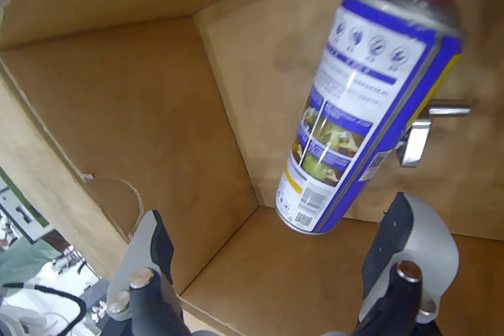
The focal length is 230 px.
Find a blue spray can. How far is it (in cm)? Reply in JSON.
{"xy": [364, 114], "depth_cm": 11.6}
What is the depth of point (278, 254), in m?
0.229
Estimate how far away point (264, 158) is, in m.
0.256
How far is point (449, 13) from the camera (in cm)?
8.6
